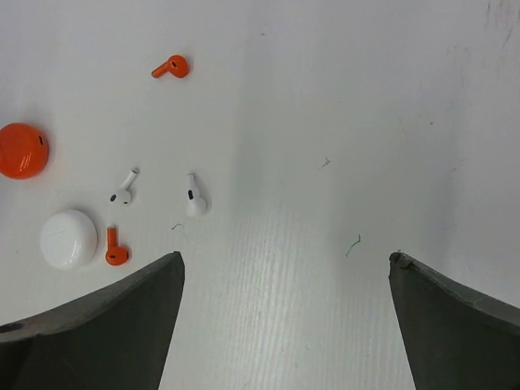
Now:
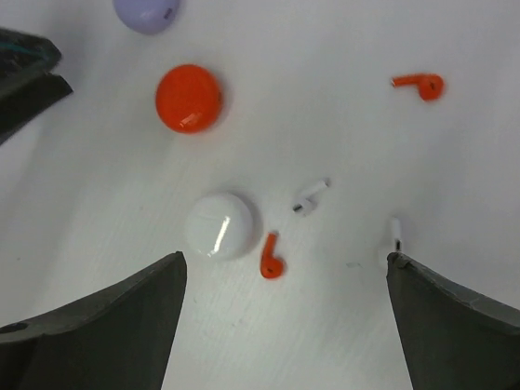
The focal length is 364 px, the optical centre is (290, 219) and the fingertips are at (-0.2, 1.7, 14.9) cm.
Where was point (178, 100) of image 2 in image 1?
[11, 154]
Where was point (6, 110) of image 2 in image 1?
out of view
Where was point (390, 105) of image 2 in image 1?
[159, 93]
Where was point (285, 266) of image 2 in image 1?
[129, 250]
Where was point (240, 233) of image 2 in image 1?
[83, 235]
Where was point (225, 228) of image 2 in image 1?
[71, 237]
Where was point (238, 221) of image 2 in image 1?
[79, 227]
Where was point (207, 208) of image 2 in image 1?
[52, 227]
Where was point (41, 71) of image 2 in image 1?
out of view
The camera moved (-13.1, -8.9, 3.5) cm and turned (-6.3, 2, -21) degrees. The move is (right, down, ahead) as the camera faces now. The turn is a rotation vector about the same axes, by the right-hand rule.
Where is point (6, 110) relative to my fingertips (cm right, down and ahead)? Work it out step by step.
Match in image 1: out of view, so can't triangulate
Depth by eye ~ 23.6 cm
Right of the camera ~ -18.6 cm
Down from the camera ~ -7.1 cm
From the fingertips = (right, down, depth) - fingertips = (-18.6, -7.1, 23.6) - (-0.2, 1.7, 14.9) = (-18.4, -8.8, 8.7) cm
Between the fingers? no
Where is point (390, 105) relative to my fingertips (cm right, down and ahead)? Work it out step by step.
Match in image 1: (159, 93)
Lens distortion: small
Without the rotation = (159, 93) rotated by (6.3, -2, 21) degrees = (203, 1)
Shift in x = 203 - 390 = -187 px
Pixels from centre = 203 - 290 = -87 px
Depth = (focal length * move right - pixels from centre * move ahead) / shift = (364 * (-13.1) - (-87) * 3.5) / (-187) = (-4768.4 - (-304.5)) / (-187) = -4463.9 / (-187) = 23.9 cm
Right of the camera = (x - centre x) * depth / focal length = (390 - 290) * 23.9 / 364 = 6.6 cm
Down from the camera = (y - centre y) * depth / focal length = (105 - 219) * 23.9 / 364 = -7.5 cm
From the fingertips = (right, down, depth) - fingertips = (6.6, -7.5, 23.9) - (-0.2, 1.7, 14.9) = (6.8, -9.2, 9.0) cm
Between the fingers? no
